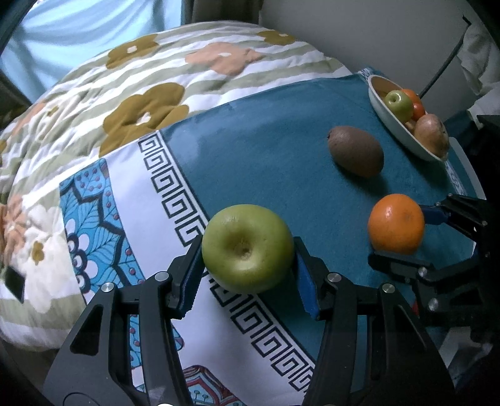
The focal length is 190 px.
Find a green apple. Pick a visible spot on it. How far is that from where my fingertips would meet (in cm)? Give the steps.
Where the fingertips would meet: pixel (248, 241), depth ≈ 13.1 cm
Green apple: pixel (247, 244), depth ≈ 8.9 cm
Ahead = object depth - fingertip depth = 8.9 - 13.1 = -4.2 cm
Right of the fingertips ≈ 0.0 cm
Down from the fingertips ≈ -0.9 cm
Distance = √(ahead² + right² + down²) = √((-4.2)² + 0.0² + (-0.9)²) = 4.3 cm
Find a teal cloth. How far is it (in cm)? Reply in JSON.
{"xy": [259, 148], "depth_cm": 17.4}
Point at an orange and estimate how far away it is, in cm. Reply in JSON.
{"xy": [396, 223], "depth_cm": 11.2}
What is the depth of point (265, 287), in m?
0.09
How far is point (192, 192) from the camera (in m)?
0.15
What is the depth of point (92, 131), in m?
0.39
